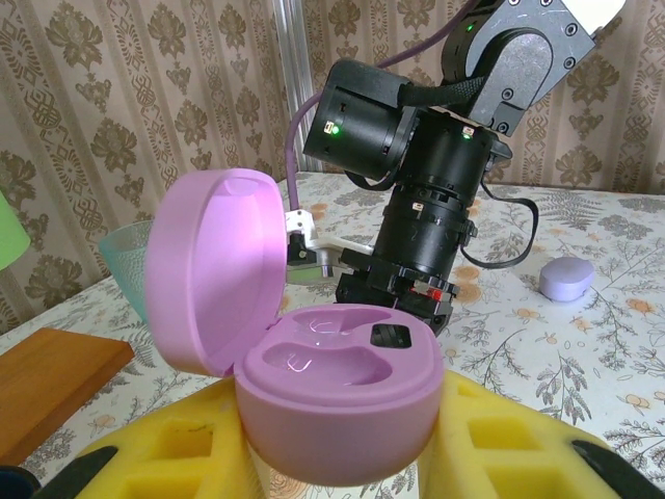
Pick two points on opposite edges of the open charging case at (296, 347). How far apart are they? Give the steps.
True span ~ 5.8 cm
Endpoints: (156, 214), (414, 459)
Apparent span = sqrt((414 - 156)**2 + (459 - 214)**2) = 356 px
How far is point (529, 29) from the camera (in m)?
0.221
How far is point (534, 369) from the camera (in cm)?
32.6
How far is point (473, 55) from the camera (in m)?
0.232
